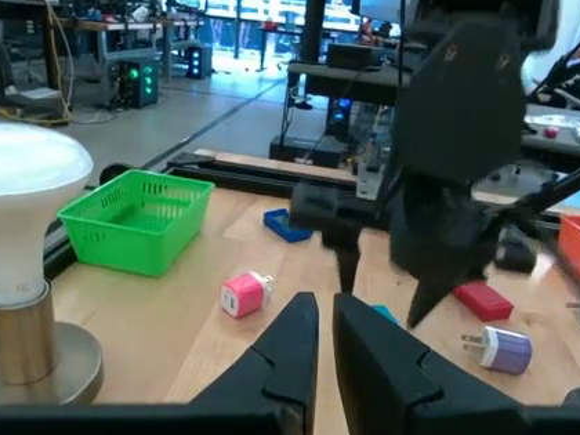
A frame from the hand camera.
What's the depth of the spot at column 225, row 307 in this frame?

40.4 cm

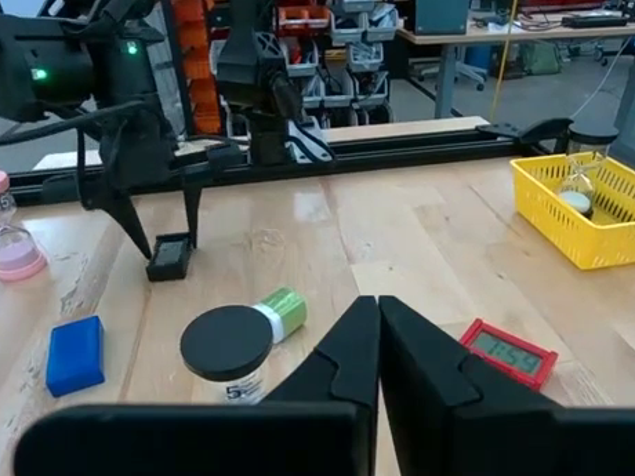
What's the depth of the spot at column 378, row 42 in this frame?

202.9 cm

